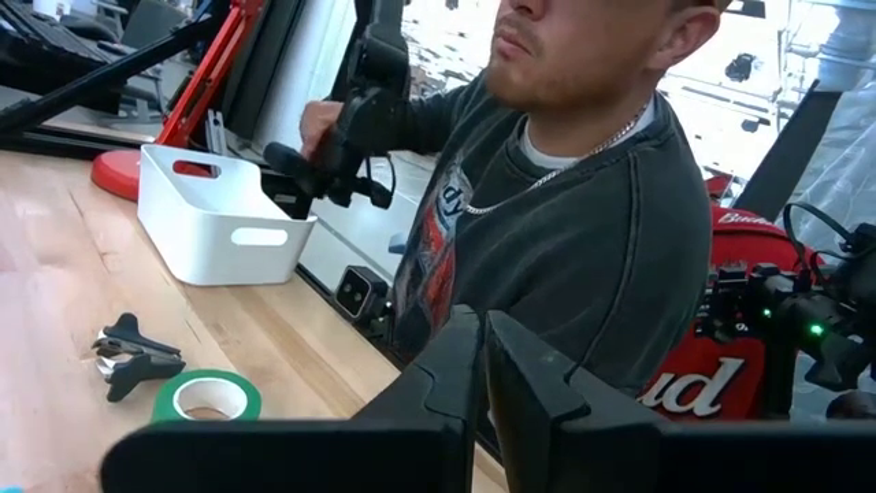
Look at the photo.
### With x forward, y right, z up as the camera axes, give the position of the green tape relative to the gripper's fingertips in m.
(0.188, -0.168, -0.075)

